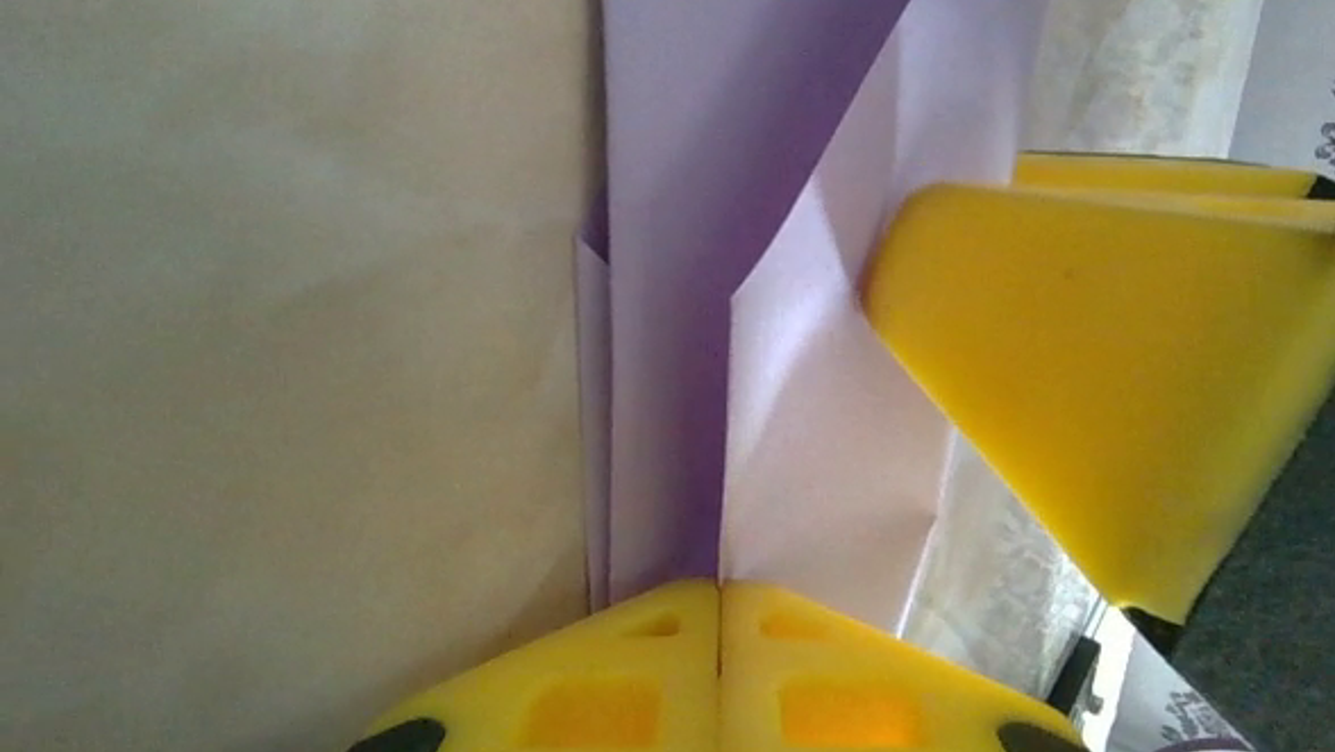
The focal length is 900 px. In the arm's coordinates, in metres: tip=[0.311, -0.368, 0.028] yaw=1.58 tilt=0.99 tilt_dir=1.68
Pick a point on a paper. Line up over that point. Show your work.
Paper: at (841, 446)
Where the gripper would land: (641, 590)
Error right in the picture ≈ 0.017 m
Error up in the picture ≈ 0.015 m
Picture right, in the arm's axes = (cos(yaw), sin(yaw)) = (cos(1.58), sin(1.58)) = (-0.009, 1.000)
Picture up, in the arm's axes = (-sin(yaw), cos(yaw)) = (-1.000, -0.009)
Move = error right × picture right + error up × picture up = 0.017 × (-0.009, 1.000) + 0.015 × (-1.000, -0.009) = (-0.015, 0.017) m
New position = tip + move = (0.311, -0.368) + (-0.015, 0.017) = (0.296, -0.351) m
Length of the move = √((-0.015)² + 0.017²) = 0.023 m
Lined up already (within 0.02 m)? 0.023 ≥ 0.02, so no
